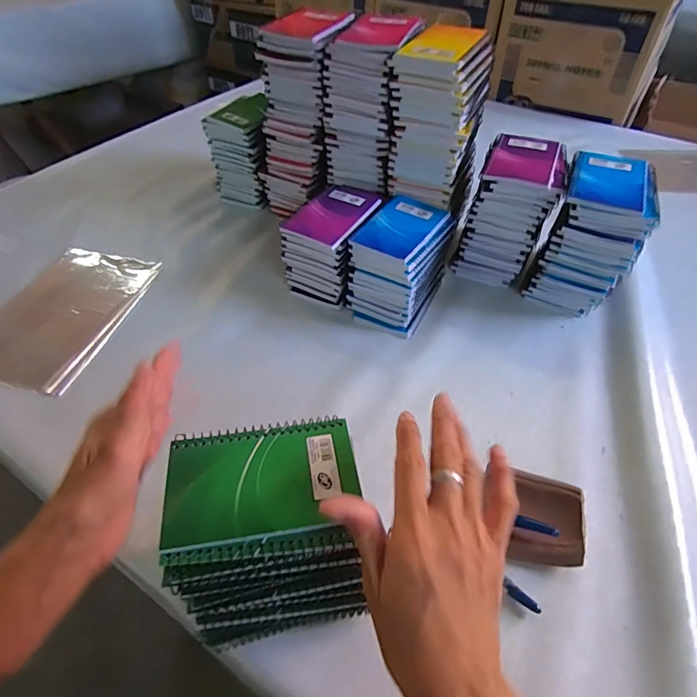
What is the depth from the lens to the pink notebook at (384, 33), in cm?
58.7
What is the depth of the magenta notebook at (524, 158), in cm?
59.3
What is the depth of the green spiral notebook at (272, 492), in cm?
31.2
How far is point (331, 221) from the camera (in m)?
0.597
